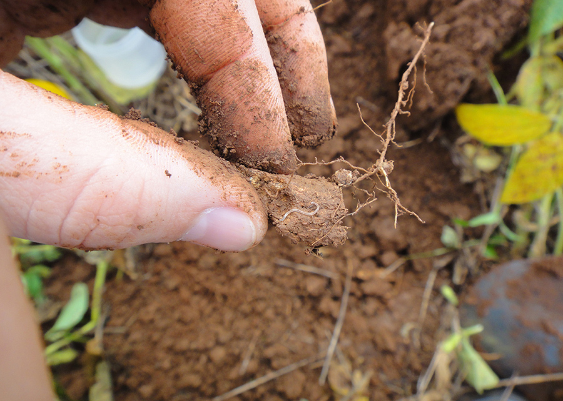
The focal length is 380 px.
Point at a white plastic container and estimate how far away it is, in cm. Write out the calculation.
Pixel: (122, 53)
Edge pixels: (73, 28), (162, 73)
Span in pixels = √((162 - 73)² + (73 - 28)²) = 100 px
True span ≈ 3.5 cm
Distance from the camera = focal length × true span / span in pixels = 380 × 3.5 / 100 = 13.3 cm
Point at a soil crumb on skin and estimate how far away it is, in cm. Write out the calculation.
Pixel: (305, 205)
Edge pixels: (239, 167), (346, 237)
Span in pixels = √((346 - 239)² + (237 - 167)²) = 128 px
True span ≈ 2.7 cm
Distance from the camera = focal length × true span / span in pixels = 380 × 2.7 / 128 = 8.0 cm
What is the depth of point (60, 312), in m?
0.11
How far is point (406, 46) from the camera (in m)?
0.11
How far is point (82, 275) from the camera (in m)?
0.12
